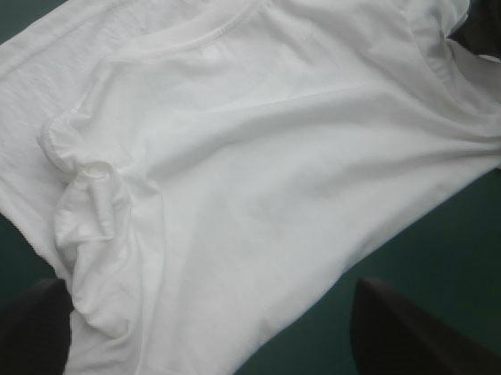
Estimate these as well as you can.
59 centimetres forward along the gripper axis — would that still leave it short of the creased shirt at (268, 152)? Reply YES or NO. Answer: NO
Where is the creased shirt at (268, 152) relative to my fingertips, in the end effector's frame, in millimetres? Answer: 50 right / 29 down / 261 forward
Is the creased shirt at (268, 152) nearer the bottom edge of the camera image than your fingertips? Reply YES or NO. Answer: NO
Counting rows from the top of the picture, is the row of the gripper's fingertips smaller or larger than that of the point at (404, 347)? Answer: smaller
